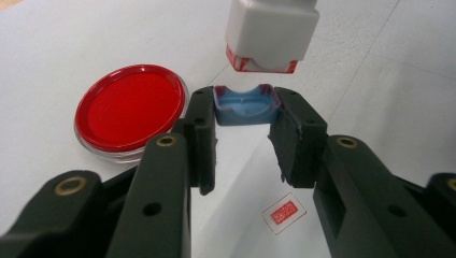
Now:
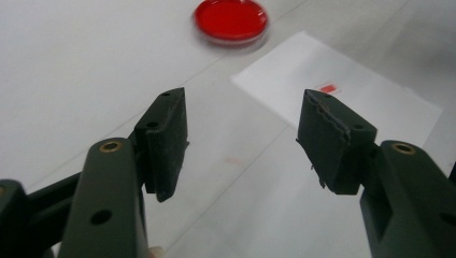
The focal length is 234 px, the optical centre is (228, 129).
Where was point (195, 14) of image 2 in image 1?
[77, 112]
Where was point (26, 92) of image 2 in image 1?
out of view
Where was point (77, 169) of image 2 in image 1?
out of view
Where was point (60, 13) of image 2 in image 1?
out of view
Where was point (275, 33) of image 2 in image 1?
hidden
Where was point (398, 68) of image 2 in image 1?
[392, 140]
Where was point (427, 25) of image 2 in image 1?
[421, 51]
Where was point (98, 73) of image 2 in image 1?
out of view
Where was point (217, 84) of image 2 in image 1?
hidden
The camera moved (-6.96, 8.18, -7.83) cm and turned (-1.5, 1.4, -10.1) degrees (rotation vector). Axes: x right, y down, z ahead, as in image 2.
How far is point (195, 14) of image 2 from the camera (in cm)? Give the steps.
In image 1: (77, 112)
Lens distortion: small
With the camera's turn undone = (77, 112) rotated by (1.5, -1.4, 10.1) degrees = (74, 78)
Disparity in x = 74 - 195 = -121 px
Pixels from centre = 74 - 228 = -154 px
Depth = (focal length * move right - pixels from centre * move ahead) / disparity = (234 * (-6.96) - (-154) * (-7.83)) / (-121) = (-1628.64 - 1205.82) / (-121) = -2834.46 / (-121) = 23.4 cm
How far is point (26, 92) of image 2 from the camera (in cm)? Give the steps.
In image 1: out of view, so can't triangulate
Estimated depth ≈ 19.1 cm
